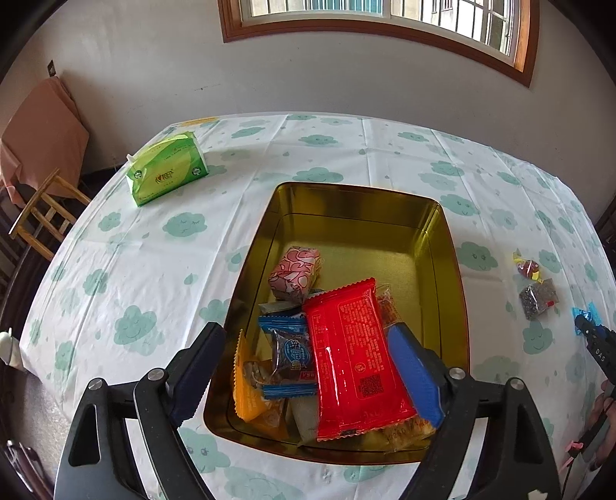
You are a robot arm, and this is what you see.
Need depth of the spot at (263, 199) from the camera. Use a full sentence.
The estimated depth of the spot at (263, 199) from the camera is 29.9 centimeters.

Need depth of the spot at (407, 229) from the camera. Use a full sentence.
The estimated depth of the spot at (407, 229) from the camera is 25.7 centimeters.

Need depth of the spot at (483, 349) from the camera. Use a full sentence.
The estimated depth of the spot at (483, 349) from the camera is 17.4 centimeters.

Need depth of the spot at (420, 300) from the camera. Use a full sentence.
The estimated depth of the spot at (420, 300) from the camera is 21.1 centimeters.

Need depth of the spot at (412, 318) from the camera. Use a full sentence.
The estimated depth of the spot at (412, 318) from the camera is 20.1 centimeters.

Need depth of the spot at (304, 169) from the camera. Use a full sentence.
The estimated depth of the spot at (304, 169) from the camera is 33.5 centimeters.

